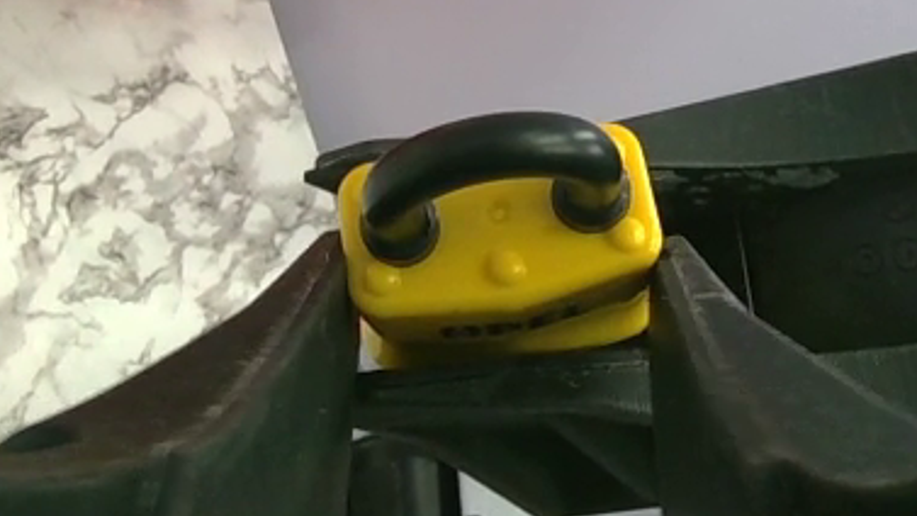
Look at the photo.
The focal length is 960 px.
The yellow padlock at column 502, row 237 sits 0.02 m from the gripper's fingertips.
